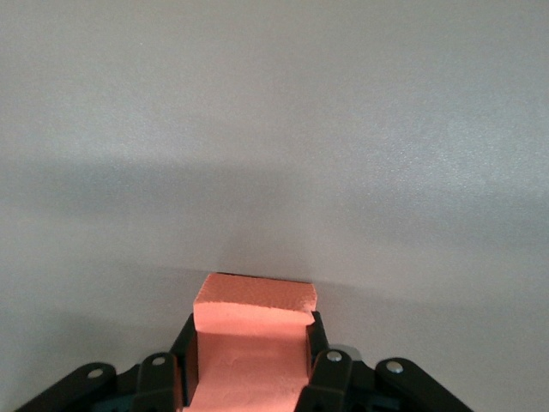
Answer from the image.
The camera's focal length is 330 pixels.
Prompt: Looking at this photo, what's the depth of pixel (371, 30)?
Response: By my estimate, pixel (371, 30) is 17.8 centimetres from the camera.

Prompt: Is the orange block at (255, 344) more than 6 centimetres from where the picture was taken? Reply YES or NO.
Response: YES

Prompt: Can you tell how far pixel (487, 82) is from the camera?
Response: The distance between the lens and pixel (487, 82) is 17.7 centimetres.

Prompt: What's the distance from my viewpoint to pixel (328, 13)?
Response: By my estimate, pixel (328, 13) is 17.8 centimetres from the camera.

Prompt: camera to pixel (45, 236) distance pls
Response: Pixel (45, 236) is at a depth of 20.2 centimetres.

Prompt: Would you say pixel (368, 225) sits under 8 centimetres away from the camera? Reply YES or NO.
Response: NO

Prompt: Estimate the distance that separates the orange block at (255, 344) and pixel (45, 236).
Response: The 3D distance between the orange block at (255, 344) and pixel (45, 236) comes to 15.0 centimetres.

